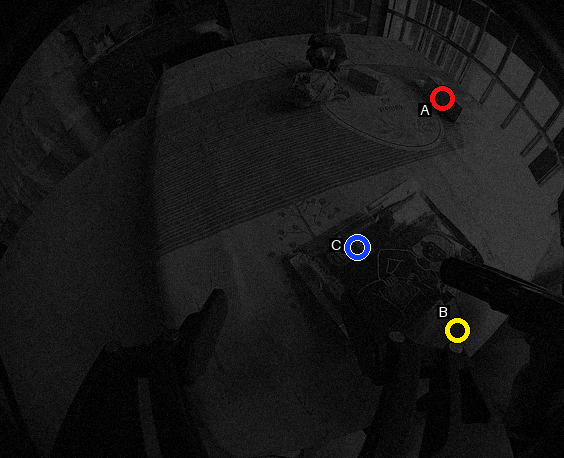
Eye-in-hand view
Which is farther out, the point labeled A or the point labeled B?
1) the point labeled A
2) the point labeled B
1) the point labeled A
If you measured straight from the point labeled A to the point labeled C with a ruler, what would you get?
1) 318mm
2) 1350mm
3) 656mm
1) 318mm
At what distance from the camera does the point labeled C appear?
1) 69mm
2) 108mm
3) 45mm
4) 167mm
4) 167mm
